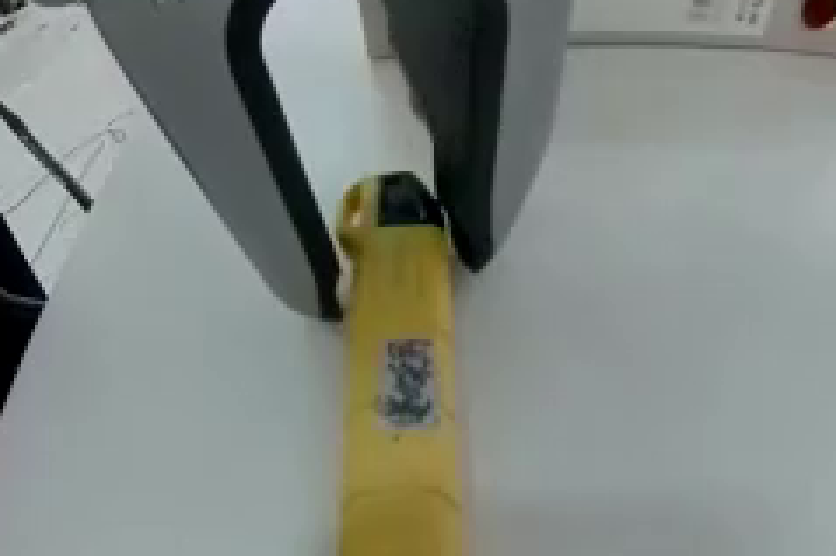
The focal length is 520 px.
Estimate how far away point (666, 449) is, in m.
0.131
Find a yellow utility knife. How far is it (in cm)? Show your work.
Location: (404, 536)
Edge pixels: (344, 493), (459, 493)
Size in the image = 459 - 344 = 115 px
True size: about 2.6 cm
Depth = focal length * true size / size in the image = 520 * 2.6 / 115 = 11.8 cm
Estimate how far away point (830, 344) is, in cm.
14.1
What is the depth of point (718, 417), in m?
0.134
